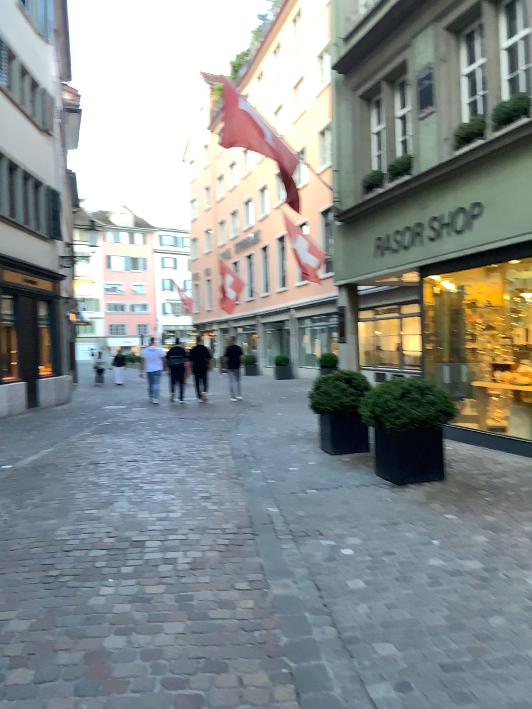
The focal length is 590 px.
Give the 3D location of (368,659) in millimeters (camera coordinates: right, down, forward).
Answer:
(438, 1322, 2500)

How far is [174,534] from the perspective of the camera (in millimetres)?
4062

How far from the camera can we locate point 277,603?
304 cm

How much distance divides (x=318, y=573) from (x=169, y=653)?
116cm

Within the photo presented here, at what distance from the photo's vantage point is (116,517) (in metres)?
4.40

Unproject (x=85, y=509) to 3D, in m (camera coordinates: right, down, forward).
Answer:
(-1.39, 1.27, 4.59)

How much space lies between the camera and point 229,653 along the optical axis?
2.54 meters

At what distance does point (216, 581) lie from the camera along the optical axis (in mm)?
3301

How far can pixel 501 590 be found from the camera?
3115 mm

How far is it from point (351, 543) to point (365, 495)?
3.46 ft

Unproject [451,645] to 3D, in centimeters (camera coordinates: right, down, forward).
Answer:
(81, 130, 258)

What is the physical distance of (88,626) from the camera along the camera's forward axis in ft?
9.04

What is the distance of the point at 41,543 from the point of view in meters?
3.90

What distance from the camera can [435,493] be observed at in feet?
16.4
